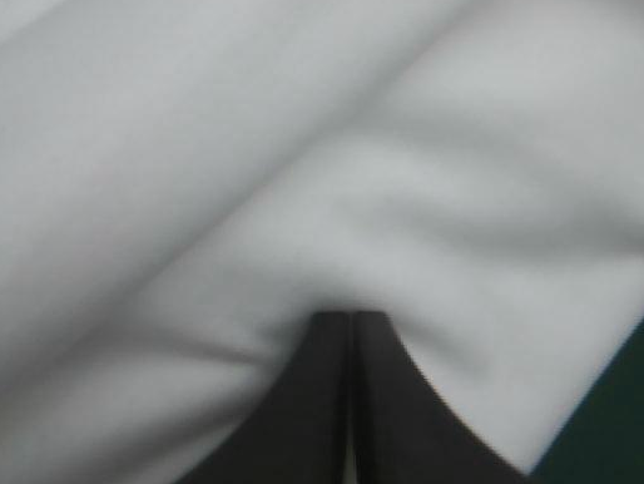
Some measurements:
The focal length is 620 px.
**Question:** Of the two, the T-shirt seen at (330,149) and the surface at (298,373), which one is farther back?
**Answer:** T-shirt seen at (330,149)

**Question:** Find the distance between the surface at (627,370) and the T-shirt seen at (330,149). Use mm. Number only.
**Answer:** 87

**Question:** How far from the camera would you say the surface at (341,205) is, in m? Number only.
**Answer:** 0.118

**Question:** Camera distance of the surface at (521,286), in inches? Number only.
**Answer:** 5.2

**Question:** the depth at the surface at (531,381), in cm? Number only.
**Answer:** 13.5

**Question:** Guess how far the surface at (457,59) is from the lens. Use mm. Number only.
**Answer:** 124

